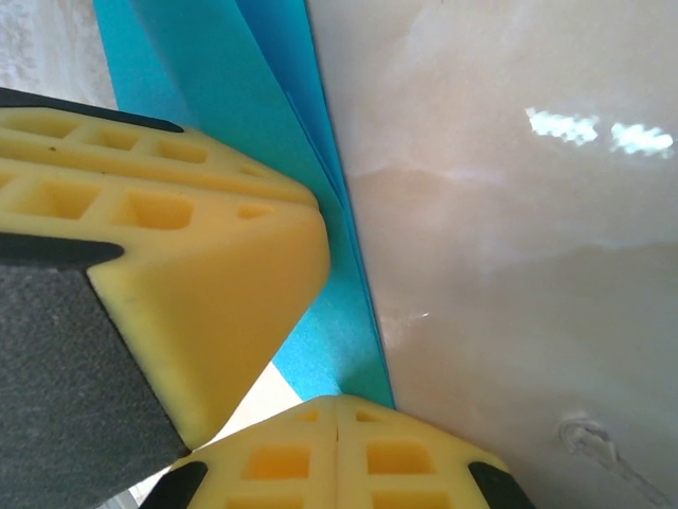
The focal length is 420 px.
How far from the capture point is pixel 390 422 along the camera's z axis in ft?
0.251

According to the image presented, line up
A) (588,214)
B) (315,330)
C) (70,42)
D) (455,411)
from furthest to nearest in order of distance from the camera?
(70,42)
(315,330)
(455,411)
(588,214)

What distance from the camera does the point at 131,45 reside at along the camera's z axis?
0.114 m

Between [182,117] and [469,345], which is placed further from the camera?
[182,117]

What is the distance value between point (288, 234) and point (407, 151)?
0.075 ft

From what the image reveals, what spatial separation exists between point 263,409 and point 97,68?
12.7cm

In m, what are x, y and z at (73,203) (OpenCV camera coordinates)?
(-0.039, -0.008, 0.061)

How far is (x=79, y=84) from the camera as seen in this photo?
15.8 centimetres

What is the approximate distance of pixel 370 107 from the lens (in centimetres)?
6.8

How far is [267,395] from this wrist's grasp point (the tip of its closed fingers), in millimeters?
30

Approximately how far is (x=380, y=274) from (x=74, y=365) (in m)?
0.048

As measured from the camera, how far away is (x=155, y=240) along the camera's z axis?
2.09 inches

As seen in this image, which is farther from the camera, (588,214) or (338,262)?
(338,262)

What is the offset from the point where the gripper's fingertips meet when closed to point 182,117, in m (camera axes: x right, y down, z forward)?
(-0.041, -0.071, 0.012)

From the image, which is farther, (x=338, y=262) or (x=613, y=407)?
(x=338, y=262)

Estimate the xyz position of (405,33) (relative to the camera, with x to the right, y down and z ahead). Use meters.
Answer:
(0.010, -0.033, 0.061)

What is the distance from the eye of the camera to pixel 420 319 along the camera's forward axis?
2.82 inches

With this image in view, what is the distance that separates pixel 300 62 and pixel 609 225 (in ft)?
0.183

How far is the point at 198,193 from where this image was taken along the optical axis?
0.068m

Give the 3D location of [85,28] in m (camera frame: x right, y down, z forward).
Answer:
(-0.088, -0.079, 0.142)

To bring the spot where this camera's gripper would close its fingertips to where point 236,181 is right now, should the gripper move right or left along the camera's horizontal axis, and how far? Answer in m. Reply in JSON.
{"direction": "left", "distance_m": 0.019}

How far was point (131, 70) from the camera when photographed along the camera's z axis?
11.8 centimetres

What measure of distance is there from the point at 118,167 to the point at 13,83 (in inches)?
9.03

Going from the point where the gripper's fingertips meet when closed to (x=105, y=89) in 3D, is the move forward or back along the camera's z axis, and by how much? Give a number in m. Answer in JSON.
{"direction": "forward", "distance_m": 0.049}

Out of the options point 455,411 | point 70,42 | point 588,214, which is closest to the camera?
point 588,214

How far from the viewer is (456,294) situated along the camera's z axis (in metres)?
0.065
